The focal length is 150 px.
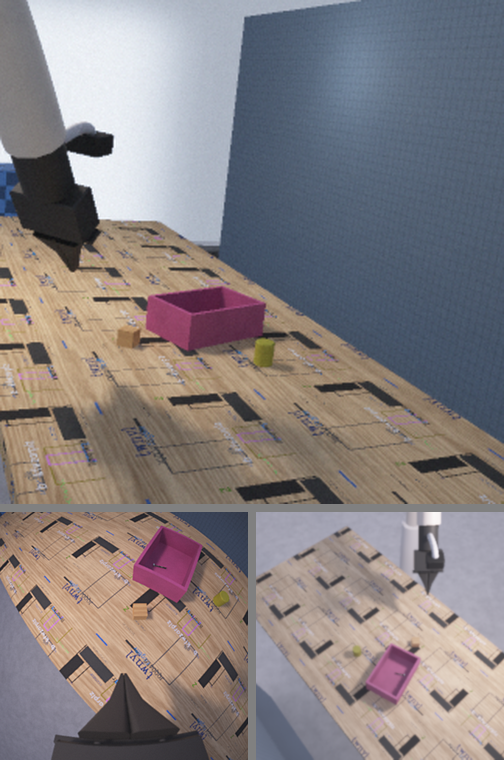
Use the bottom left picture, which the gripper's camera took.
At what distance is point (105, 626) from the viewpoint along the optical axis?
25.8 centimetres

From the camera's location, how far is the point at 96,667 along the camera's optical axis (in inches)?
9.65

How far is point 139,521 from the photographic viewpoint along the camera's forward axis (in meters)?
0.31

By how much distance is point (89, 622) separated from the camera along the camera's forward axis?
0.26m

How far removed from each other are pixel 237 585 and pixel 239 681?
235 mm

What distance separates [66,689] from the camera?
104.2cm

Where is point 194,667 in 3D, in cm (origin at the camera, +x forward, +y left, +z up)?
(24.5, -13.3, -5.5)

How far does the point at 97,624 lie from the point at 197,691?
0.23 m

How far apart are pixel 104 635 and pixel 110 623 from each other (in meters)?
0.02

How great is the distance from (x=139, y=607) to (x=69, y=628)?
133 mm

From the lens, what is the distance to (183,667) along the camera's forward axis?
245mm

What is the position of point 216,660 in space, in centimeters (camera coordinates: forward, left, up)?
(24.7, -18.6, -4.5)

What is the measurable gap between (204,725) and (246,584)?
1.200ft

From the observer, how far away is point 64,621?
0.26 meters

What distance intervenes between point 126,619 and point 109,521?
0.29 metres

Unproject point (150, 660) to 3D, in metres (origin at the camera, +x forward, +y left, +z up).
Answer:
(0.247, -0.046, -0.042)

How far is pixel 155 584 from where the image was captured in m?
0.25

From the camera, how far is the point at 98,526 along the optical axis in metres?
0.31
